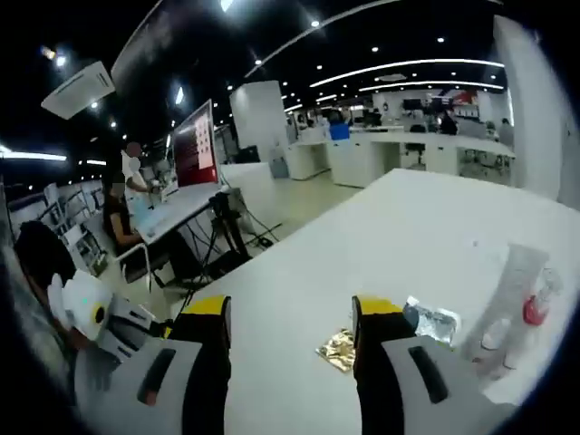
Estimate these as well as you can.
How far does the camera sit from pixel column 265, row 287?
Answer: Around 391 millimetres.
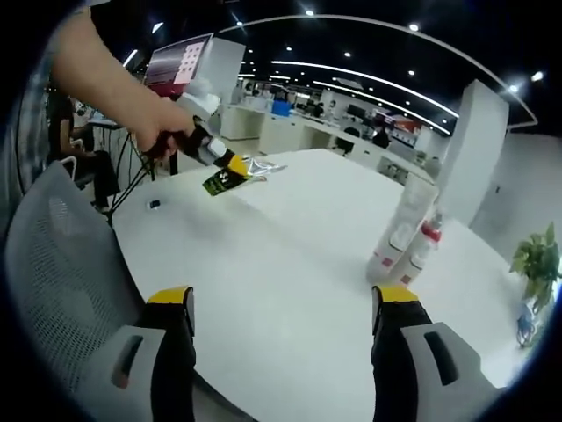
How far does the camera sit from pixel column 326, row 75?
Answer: Around 4528 millimetres.
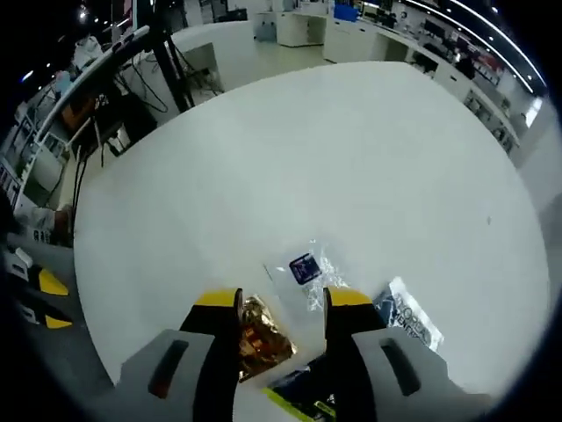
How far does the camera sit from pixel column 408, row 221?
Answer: Around 170 millimetres.
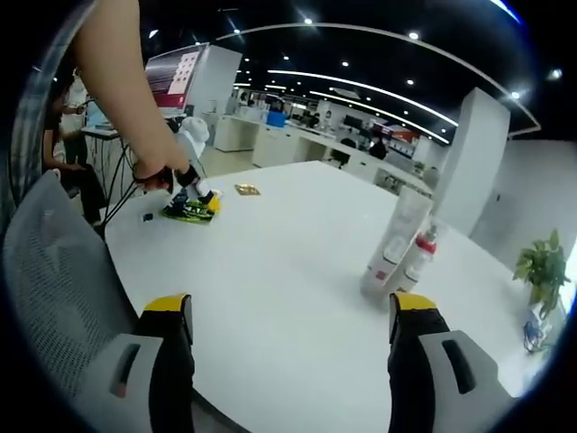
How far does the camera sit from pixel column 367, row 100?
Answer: Around 4706 millimetres.
